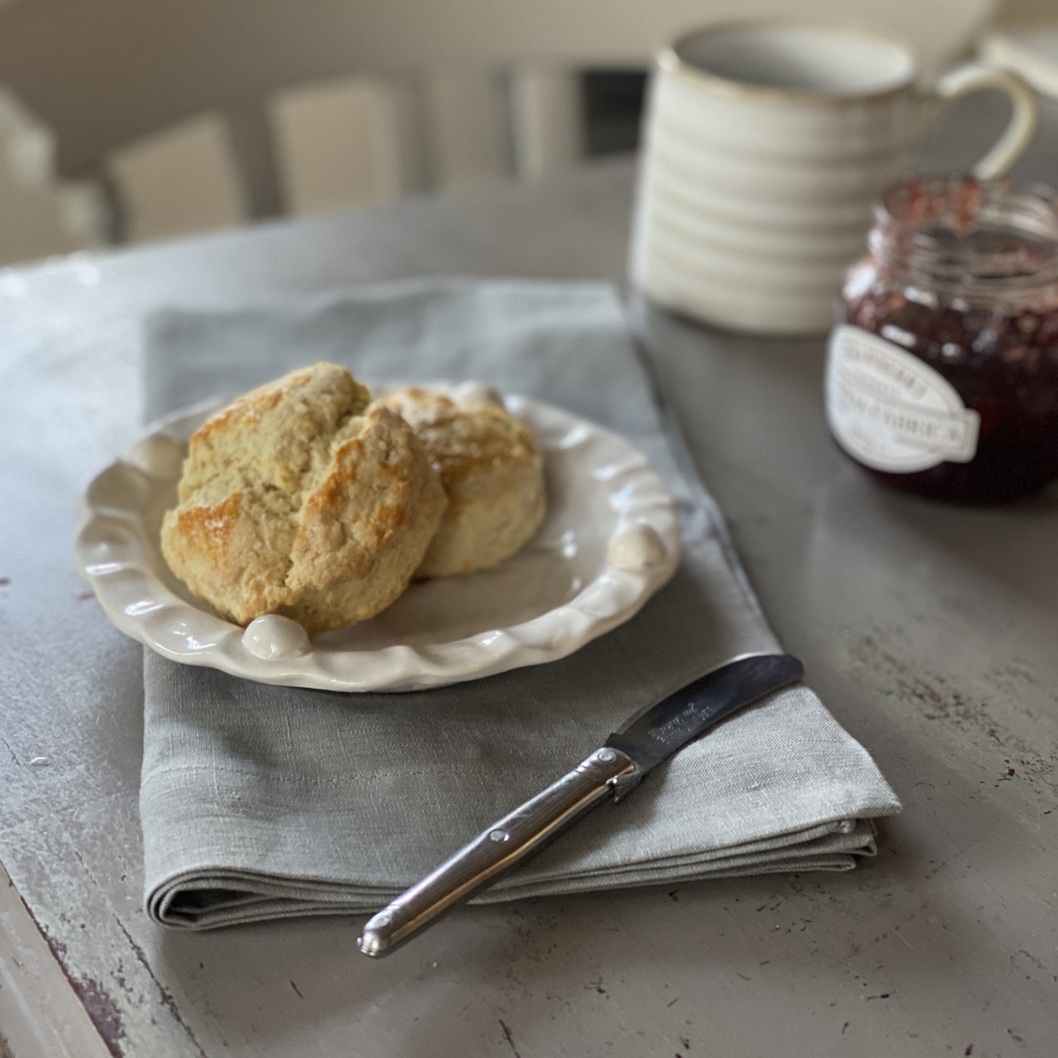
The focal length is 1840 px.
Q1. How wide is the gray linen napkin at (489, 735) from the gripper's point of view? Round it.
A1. 23cm

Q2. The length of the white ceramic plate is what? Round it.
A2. 17cm

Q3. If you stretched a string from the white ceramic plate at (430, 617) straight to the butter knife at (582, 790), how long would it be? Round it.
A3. 9cm

